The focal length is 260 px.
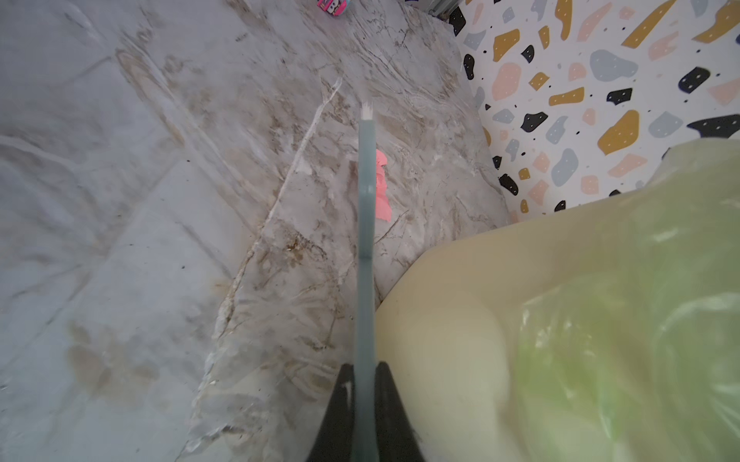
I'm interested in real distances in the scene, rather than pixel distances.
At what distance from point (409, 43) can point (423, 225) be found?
29.4cm

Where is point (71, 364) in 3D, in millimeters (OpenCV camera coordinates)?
(-174, 75, 154)

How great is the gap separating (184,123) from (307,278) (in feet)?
0.53

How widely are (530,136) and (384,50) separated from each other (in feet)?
1.06

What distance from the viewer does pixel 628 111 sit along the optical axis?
0.40 metres

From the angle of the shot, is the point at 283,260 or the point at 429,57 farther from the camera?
the point at 429,57

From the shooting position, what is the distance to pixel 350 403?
0.237ft

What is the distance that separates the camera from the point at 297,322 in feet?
0.77

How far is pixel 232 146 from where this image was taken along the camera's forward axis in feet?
0.77

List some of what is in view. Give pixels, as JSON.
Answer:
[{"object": "pink toy", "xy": [334, 8]}, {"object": "brush", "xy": [366, 240]}]

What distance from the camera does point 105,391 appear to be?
159 millimetres

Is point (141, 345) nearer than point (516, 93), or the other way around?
point (141, 345)

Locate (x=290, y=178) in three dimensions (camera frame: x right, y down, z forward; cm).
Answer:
(-7.3, -4.7, 26.0)

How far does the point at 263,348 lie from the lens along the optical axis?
21.5cm

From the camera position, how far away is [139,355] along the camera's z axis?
0.562 ft

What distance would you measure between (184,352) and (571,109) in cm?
61.9

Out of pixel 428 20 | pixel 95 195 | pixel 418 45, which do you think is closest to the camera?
pixel 95 195

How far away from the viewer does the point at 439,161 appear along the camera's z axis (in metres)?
0.42
